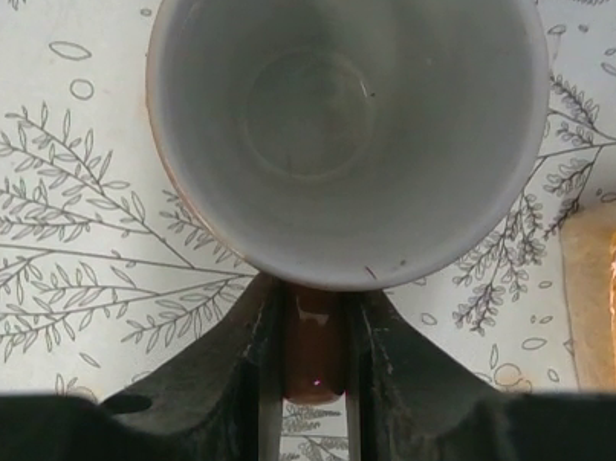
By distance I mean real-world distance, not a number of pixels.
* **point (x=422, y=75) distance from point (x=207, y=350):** 3 in
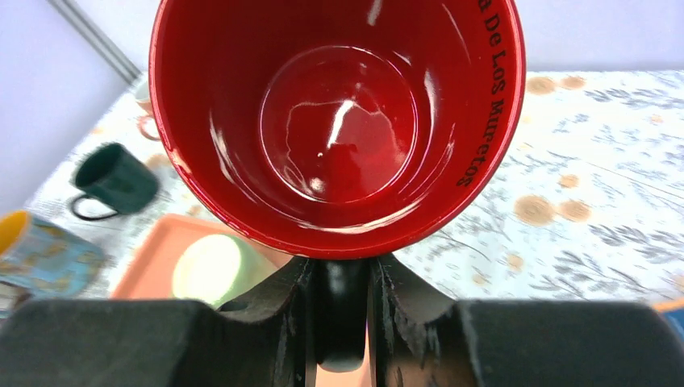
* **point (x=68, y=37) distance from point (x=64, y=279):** 22 in
